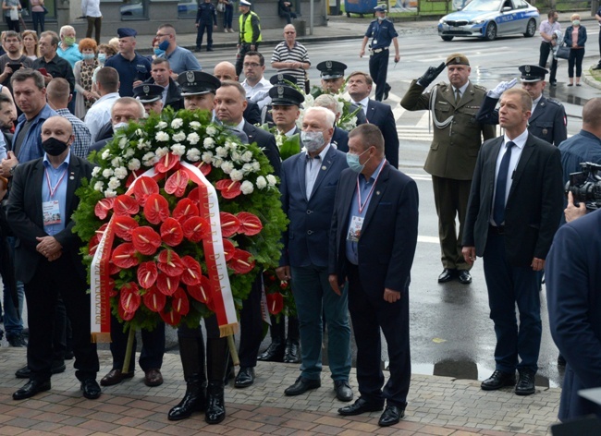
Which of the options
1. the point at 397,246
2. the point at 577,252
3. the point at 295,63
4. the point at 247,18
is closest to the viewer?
the point at 577,252

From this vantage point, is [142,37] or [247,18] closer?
[247,18]

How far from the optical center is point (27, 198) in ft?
24.7

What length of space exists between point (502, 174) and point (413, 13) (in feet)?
157

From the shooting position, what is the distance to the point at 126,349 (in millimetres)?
7789

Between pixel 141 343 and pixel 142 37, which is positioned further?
pixel 142 37

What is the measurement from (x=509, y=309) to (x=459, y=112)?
3478mm

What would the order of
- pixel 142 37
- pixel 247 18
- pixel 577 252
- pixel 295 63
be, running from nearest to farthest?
pixel 577 252, pixel 295 63, pixel 247 18, pixel 142 37

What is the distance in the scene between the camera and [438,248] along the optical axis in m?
12.0

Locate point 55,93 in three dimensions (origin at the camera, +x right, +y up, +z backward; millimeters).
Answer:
(-2252, 1141, -9188)

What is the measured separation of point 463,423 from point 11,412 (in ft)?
10.6

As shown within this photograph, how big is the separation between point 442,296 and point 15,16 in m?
23.9

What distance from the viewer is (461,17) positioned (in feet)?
133

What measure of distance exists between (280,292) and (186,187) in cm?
186

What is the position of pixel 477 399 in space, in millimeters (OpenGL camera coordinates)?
(1298, -1332, -7340)

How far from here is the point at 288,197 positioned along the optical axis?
7758 millimetres

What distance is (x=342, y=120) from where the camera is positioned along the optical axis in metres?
10.1

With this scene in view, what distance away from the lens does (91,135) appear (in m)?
10.2

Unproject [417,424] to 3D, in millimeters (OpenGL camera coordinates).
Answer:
(797, -1407, -6820)

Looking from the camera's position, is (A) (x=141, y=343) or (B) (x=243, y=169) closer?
(B) (x=243, y=169)

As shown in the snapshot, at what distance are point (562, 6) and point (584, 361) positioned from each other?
57.5 meters

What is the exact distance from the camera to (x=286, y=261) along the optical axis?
25.3 ft

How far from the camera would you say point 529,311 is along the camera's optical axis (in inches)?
297
